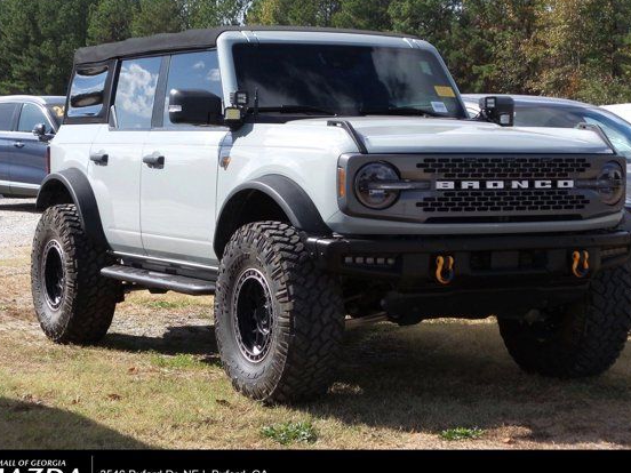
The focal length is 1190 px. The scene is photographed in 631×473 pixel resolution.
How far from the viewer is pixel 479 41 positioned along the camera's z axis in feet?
208

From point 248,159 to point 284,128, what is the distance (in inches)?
11.4

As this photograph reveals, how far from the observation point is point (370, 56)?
726 cm

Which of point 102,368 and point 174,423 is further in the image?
point 102,368

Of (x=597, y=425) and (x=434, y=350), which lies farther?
(x=434, y=350)

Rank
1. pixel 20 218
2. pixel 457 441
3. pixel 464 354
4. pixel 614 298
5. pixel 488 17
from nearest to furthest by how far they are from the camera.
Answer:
pixel 457 441
pixel 614 298
pixel 464 354
pixel 20 218
pixel 488 17

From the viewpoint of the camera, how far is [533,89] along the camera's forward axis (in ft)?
195

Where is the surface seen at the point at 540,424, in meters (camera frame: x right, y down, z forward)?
(1.12, 0.94, 5.93)

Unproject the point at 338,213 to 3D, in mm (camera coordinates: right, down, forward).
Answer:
(112, -112, 5679)

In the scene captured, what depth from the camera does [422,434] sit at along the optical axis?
18.8 feet

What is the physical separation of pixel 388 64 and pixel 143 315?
138 inches

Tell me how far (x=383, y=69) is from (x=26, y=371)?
282 centimetres

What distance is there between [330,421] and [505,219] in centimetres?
133

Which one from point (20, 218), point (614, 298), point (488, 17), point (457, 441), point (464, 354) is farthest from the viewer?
point (488, 17)

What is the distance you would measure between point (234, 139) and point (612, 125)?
4.11 m

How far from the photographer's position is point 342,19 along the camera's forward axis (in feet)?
227

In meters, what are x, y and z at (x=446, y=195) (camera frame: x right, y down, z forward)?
(0.64, -0.20, 5.78)

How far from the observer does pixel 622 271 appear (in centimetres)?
667

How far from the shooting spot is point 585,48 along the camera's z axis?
188 ft

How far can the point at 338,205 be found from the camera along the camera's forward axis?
5667 millimetres

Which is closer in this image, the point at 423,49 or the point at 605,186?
the point at 605,186

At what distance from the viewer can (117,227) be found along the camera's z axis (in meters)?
7.86

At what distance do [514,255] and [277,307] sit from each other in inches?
48.0
